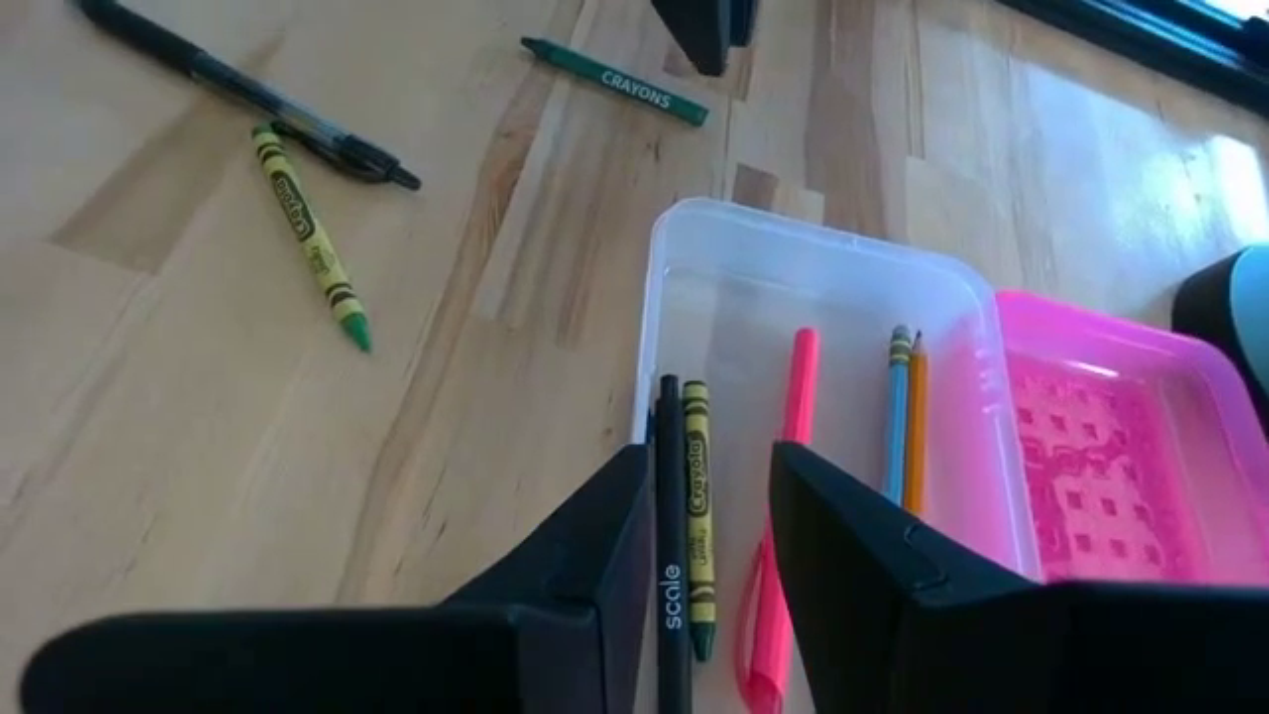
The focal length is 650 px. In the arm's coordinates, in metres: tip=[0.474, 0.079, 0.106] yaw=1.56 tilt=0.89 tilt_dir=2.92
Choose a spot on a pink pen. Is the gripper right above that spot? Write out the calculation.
Pink pen: at (800, 397)
Going straight down, the gripper lands at: (594, 579)
Offset right in the image ≈ 0.072 m
Offset up in the image ≈ 0.066 m
Image right, in the arm's axes = (cos(yaw), sin(yaw)) = (cos(1.56), sin(1.56)) = (0.011, 1.000)
Image up, in the arm's axes = (-sin(yaw), cos(yaw)) = (-1.000, 0.011)
Move = offset right × image right + offset up × image up = 0.072 × (0.011, 1.000) + 0.066 × (-1.000, 0.011) = (-0.065, 0.073) m
Goal = tip + move = (0.474, 0.079) + (-0.065, 0.073) = (0.409, 0.152) m
Distance to move = √((-0.065)² + 0.073²) = 0.098 m
Lined up (within 0.02 m)? 0.098 ≥ 0.02, so no
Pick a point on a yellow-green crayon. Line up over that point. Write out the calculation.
Yellow-green crayon: at (692, 476)
Going straight down, the gripper lands at: (594, 579)
Offset right in the image ≈ 0.030 m
Offset up in the image ≈ 0.032 m
Image right, in the arm's axes = (cos(yaw), sin(yaw)) = (cos(1.56), sin(1.56)) = (0.011, 1.000)
Image up, in the arm's axes = (-sin(yaw), cos(yaw)) = (-1.000, 0.011)
Move = offset right × image right + offset up × image up = 0.030 × (0.011, 1.000) + 0.032 × (-1.000, 0.011) = (-0.032, 0.030) m
Goal = tip + move = (0.474, 0.079) + (-0.032, 0.030) = (0.442, 0.109) m
Distance to move = √((-0.032)² + 0.030²) = 0.044 m
Lined up before moving (within 0.02 m)? 0.044 ≥ 0.02, so no
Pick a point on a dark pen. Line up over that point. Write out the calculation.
Dark pen: at (250, 90)
Going straight down, the gripper lands at: (594, 579)
Offset right in the image ≈ -0.133 m
Offset up in the image ≈ 0.156 m
Image right, in the arm's axes = (cos(yaw), sin(yaw)) = (cos(1.56), sin(1.56)) = (0.011, 1.000)
Image up, in the arm's axes = (-sin(yaw), cos(yaw)) = (-1.000, 0.011)
Move = offset right × image right + offset up × image up = -0.133 × (0.011, 1.000) + 0.156 × (-1.000, 0.011) = (-0.157, -0.131) m
Goal = tip + move = (0.474, 0.079) + (-0.157, -0.131) = (0.317, -0.052) m
Distance to move = √((-0.157)² + (-0.131)²) = 0.204 m
Lined up before moving (within 0.02 m)? 0.204 ≥ 0.02, so no
